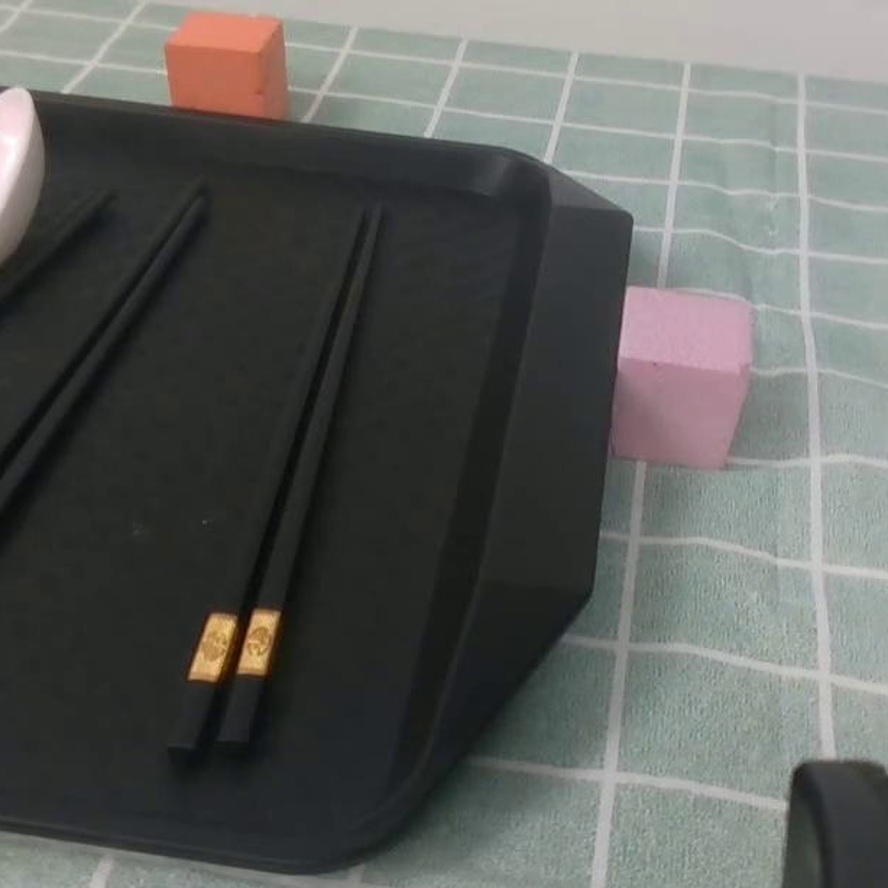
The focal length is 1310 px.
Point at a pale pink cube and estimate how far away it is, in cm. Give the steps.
Location: (681, 385)
Opposite edges: (671, 463), (693, 295)
Size in the image = sqrt((693 - 671)^2 + (463 - 295)^2) = 169 px
True size: about 4.7 cm
Depth = focal length * true size / size in the image = 1310 * 4.7 / 169 = 36.4 cm
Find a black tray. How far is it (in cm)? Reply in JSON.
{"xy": [443, 583], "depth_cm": 31.4}
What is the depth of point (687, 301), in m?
0.366
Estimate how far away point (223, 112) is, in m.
0.484
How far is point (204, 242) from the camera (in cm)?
42.8
